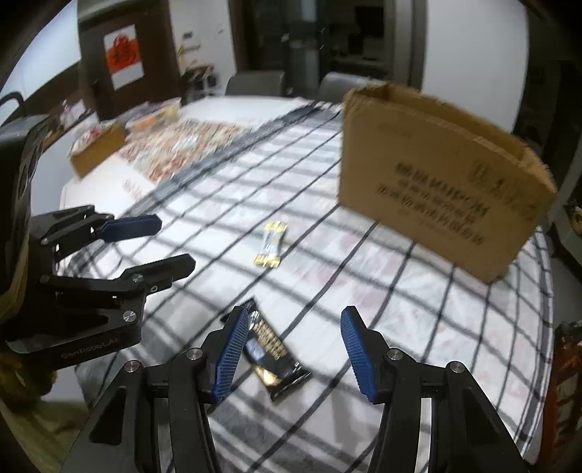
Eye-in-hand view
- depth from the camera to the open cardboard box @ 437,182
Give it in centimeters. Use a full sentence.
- The estimated depth of the open cardboard box @ 437,182 from the camera is 17.5 centimeters.
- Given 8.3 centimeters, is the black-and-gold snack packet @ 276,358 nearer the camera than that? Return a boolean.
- false
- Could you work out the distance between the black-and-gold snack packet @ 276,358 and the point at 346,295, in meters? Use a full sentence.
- The distance separating the black-and-gold snack packet @ 276,358 and the point at 346,295 is roughly 0.091 meters.
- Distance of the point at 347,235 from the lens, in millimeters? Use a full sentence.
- Seen from the camera, the point at 347,235 lies at a depth of 260 millimeters.
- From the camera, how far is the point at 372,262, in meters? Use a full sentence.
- The point at 372,262 has a depth from the camera of 0.235 meters.
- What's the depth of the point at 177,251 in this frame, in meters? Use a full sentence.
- Relative to the camera, the point at 177,251 sits at a depth of 0.261 meters.
